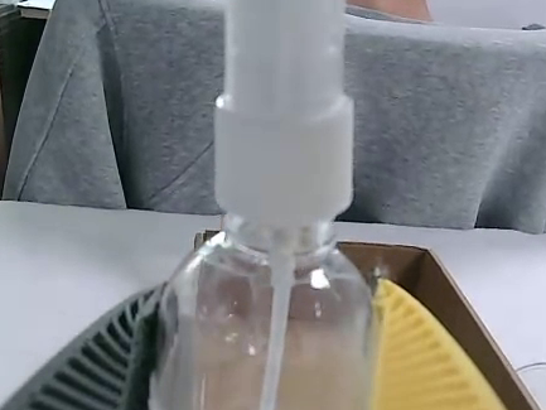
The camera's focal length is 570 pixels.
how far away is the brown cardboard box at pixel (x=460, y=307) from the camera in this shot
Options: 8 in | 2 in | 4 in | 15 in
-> 15 in
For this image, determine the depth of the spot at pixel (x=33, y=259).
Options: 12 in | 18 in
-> 18 in
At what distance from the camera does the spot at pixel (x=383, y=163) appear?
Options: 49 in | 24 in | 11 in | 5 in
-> 24 in
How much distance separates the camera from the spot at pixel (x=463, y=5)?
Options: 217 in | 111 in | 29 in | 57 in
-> 111 in
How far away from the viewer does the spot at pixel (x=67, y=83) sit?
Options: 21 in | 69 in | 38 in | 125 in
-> 21 in
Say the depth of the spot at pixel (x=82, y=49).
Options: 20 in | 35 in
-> 20 in
